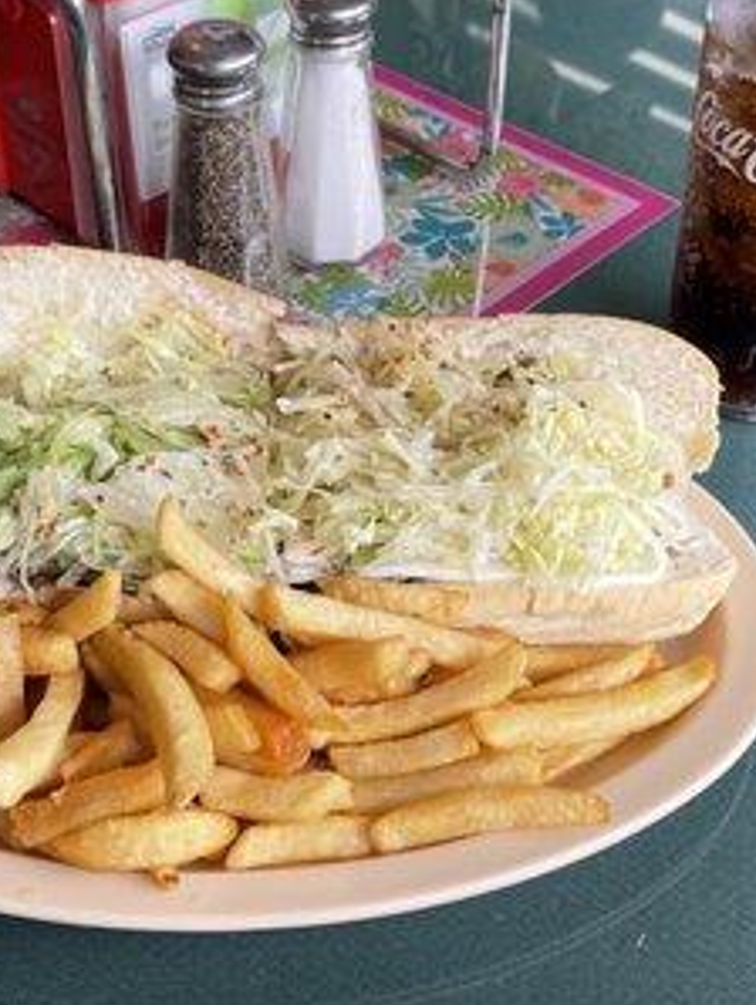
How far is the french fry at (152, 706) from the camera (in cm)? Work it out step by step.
Edge pixels: (105, 629), (192, 802)
Actual size ≈ 4.3 cm
Apparent size = √((192 − 105)² + (802 − 629)²) = 194 px
Focal length ≈ 1460 px
Distance = focal length × actual size ÷ apparent size = 1460 × 4.3 ÷ 194 = 32.4 cm
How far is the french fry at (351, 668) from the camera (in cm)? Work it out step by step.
Edge pixels: (293, 666), (429, 666)
Actual size ≈ 3.2 cm
Apparent size = 429 − 293 = 136 px
Distance = focal length × actual size ÷ apparent size = 1460 × 3.2 ÷ 136 = 34.4 cm
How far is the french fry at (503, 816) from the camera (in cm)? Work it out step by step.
Edge pixels: (367, 830), (603, 798)
Actual size ≈ 5.3 cm
Apparent size = √((603 − 367)² + (830 − 798)²) = 238 px
Distance = focal length × actual size ÷ apparent size = 1460 × 5.3 ÷ 238 = 32.5 cm
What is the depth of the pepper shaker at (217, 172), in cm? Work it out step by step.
Edge pixels: (225, 19), (225, 279)
Actual size ≈ 8.6 cm
Apparent size = 279 − 19 = 260 px
Distance = focal length × actual size ÷ apparent size = 1460 × 8.6 ÷ 260 = 48.3 cm
